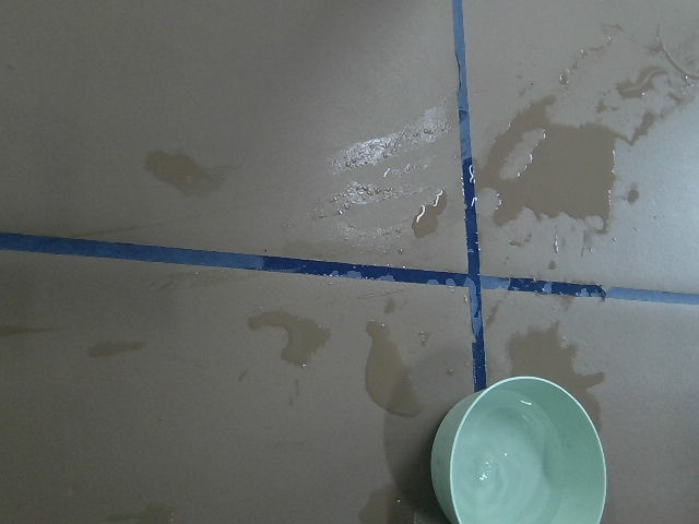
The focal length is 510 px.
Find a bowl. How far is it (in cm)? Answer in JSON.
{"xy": [518, 455], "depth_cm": 35.9}
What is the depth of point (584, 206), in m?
0.44
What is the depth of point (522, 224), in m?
0.41
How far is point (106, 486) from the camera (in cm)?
27.5
